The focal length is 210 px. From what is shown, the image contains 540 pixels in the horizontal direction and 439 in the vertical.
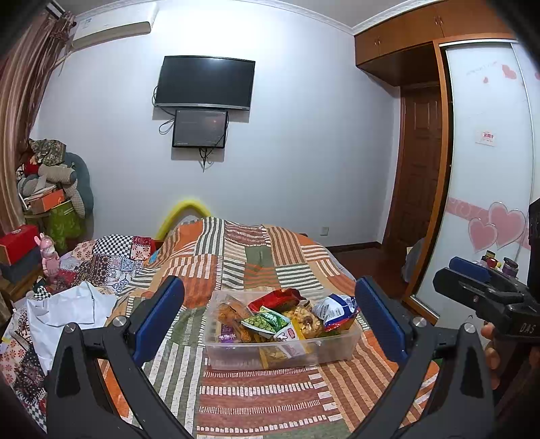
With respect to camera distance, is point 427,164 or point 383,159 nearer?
point 427,164

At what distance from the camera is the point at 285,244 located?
0.847 m

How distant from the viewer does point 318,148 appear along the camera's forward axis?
1.744 metres

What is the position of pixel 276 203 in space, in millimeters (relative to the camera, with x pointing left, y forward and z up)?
(-47, 1778, 129)

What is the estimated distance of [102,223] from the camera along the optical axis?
1317 mm

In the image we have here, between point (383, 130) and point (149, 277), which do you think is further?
point (383, 130)

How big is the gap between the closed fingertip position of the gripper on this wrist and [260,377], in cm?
25.6

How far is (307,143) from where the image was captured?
1.699m

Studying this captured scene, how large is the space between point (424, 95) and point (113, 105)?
292.0cm

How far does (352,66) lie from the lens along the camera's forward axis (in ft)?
5.201

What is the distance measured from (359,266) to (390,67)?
2057mm

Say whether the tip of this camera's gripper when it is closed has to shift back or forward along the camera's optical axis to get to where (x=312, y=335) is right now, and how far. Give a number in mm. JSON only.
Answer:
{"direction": "forward", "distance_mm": 168}

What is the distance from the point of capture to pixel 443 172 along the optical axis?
3.138 ft

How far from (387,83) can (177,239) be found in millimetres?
2616

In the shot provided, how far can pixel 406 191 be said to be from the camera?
6.195 ft

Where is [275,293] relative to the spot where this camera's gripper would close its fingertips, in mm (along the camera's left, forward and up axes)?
(-9, 236, -104)

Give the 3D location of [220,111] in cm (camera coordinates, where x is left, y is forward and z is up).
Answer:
(36.2, 133.7, 77.6)

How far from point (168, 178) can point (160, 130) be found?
37.5 centimetres

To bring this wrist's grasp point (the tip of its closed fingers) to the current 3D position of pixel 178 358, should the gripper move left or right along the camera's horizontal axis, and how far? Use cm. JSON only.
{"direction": "left", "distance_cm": 16.3}

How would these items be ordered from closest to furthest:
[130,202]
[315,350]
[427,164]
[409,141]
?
[315,350]
[130,202]
[427,164]
[409,141]

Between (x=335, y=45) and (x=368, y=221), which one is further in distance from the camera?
(x=368, y=221)

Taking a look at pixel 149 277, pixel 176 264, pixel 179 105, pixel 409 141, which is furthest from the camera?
pixel 409 141

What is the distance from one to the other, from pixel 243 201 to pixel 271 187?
0.262 m

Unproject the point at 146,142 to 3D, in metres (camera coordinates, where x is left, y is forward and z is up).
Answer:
(0.933, 1.288, 0.571)

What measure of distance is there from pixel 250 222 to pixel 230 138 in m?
0.716

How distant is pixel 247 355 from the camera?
0.265m

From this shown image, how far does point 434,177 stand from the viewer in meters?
1.532
